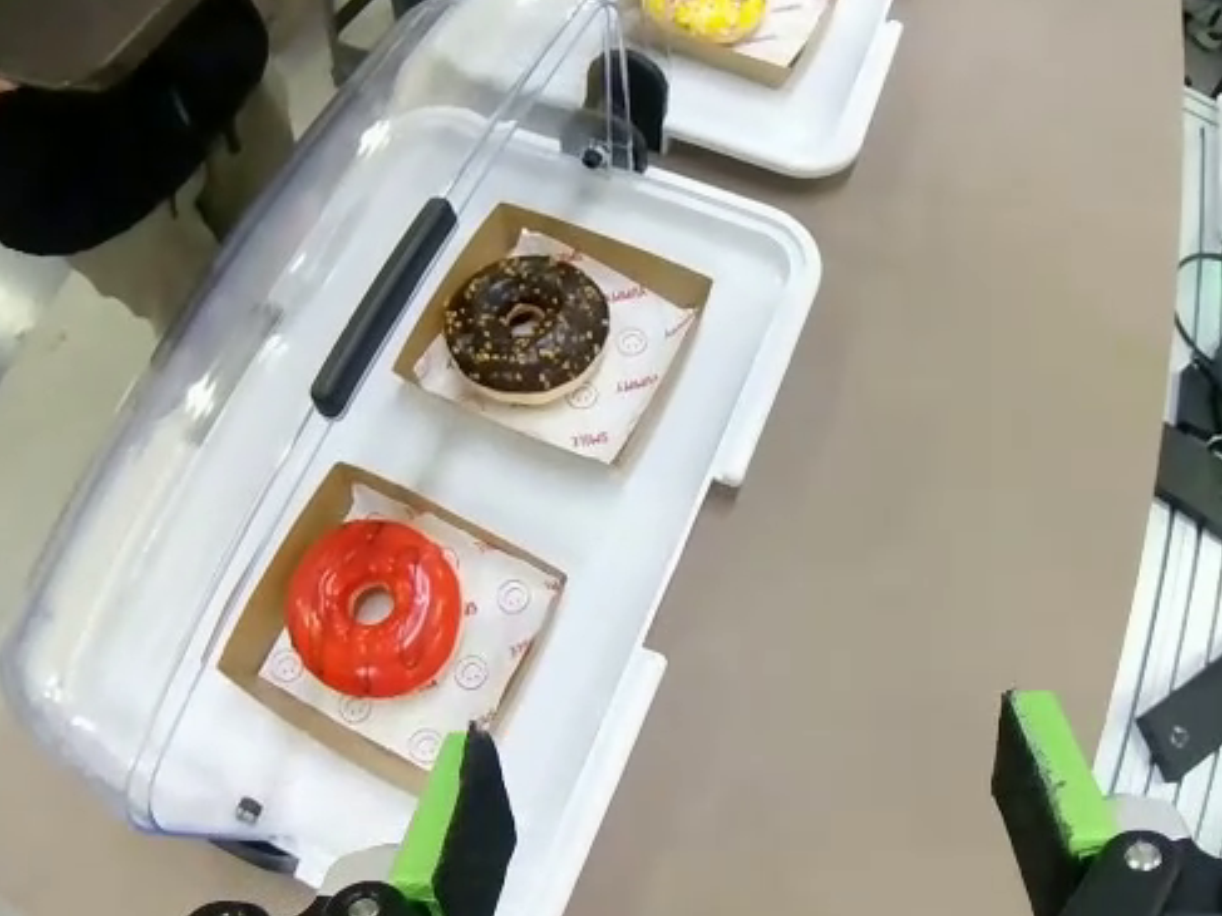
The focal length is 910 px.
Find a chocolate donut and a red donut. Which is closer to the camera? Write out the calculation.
Chocolate donut: pixel (528, 322), depth ≈ 50.5 cm
Red donut: pixel (395, 656), depth ≈ 42.4 cm
Depths: 42.4 < 50.5
Closer: red donut
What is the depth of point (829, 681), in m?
0.467
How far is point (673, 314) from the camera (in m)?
0.532
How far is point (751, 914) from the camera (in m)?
0.421
